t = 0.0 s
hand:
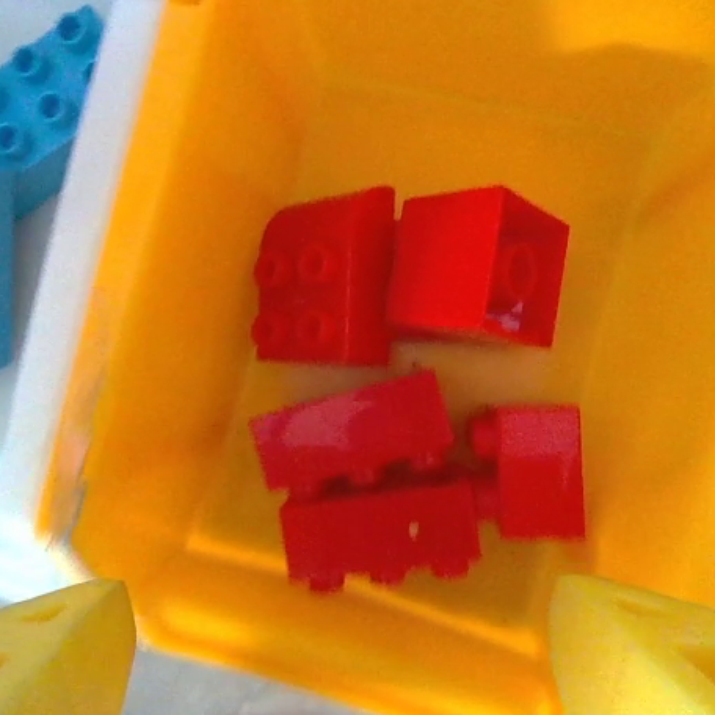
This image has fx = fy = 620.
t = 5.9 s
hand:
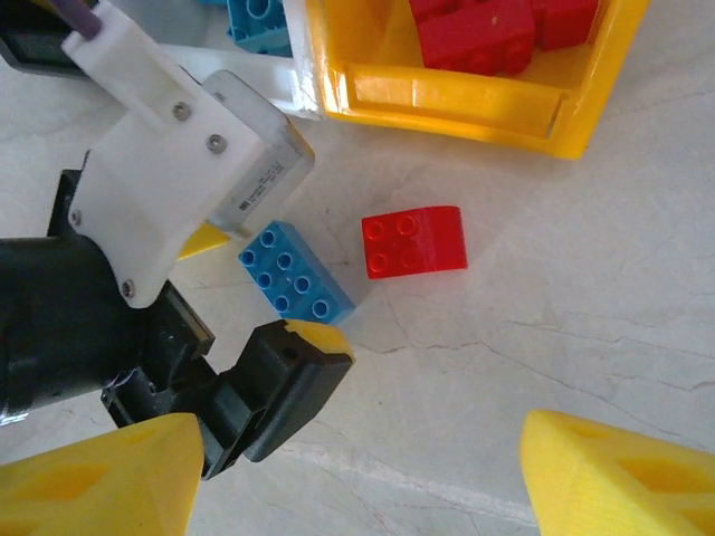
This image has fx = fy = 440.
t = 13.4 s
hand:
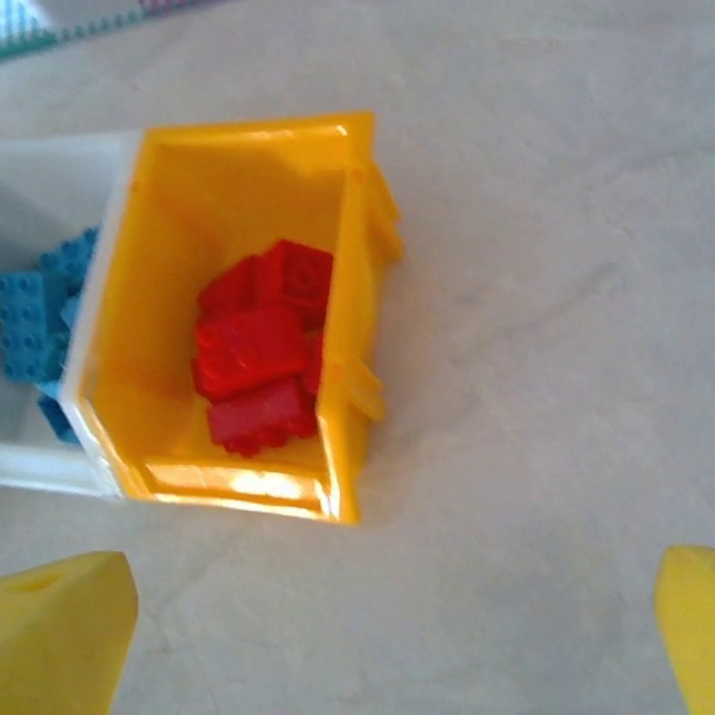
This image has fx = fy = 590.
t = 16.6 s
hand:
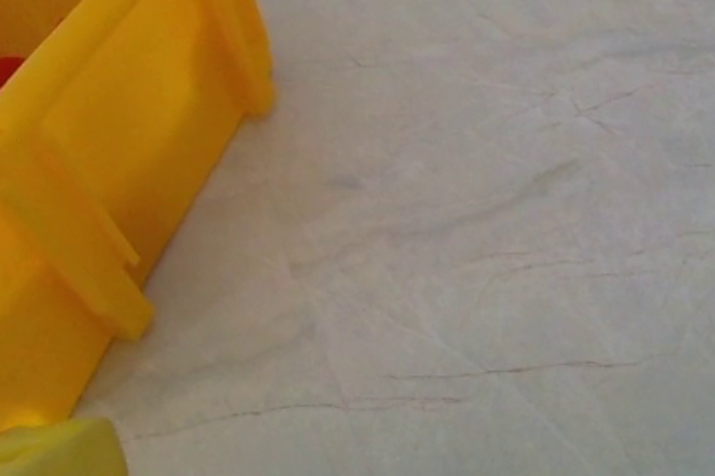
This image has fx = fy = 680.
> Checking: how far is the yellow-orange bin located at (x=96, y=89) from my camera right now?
161 millimeters
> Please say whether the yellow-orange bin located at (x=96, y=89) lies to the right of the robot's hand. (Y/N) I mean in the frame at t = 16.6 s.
N
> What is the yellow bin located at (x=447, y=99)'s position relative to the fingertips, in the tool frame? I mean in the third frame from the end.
39 millimeters to the right; 55 millimeters up; 134 millimeters forward
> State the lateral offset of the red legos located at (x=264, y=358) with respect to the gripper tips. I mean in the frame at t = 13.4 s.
58 millimeters to the left
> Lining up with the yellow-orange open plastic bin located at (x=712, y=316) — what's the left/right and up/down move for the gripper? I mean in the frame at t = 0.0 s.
70 millimeters to the right; 33 millimeters up
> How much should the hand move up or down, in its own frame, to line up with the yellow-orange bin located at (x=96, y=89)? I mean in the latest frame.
24 millimeters up
